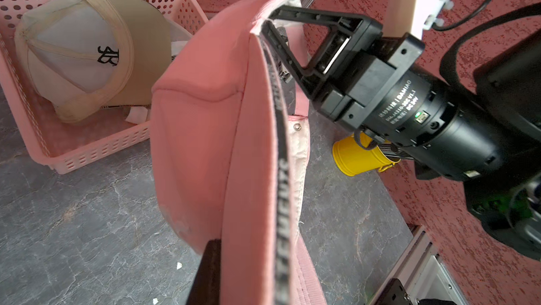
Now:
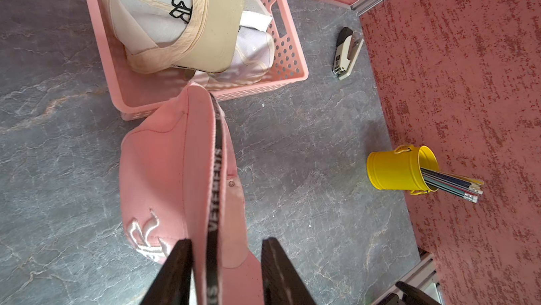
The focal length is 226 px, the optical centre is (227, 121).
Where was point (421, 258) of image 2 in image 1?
[414, 233]
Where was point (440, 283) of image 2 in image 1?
[439, 253]
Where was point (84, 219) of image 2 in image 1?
[24, 294]
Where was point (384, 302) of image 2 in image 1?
[386, 291]
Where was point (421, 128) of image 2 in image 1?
hidden
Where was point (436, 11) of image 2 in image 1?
[353, 3]
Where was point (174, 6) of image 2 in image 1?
[101, 53]
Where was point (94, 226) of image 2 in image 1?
[38, 298]
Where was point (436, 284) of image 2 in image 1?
[435, 256]
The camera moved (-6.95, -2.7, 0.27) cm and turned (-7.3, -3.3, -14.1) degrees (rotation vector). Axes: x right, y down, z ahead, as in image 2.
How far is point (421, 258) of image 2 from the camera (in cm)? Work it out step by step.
Same point in image 1: (414, 233)
Lens distortion: small, but non-square pixels can throw off triangulation
Estimated depth ≈ 62.9 cm
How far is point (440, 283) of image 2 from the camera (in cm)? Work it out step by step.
Same point in image 1: (439, 253)
Lens distortion: small, but non-square pixels can throw off triangulation
Estimated depth ≈ 63.1 cm
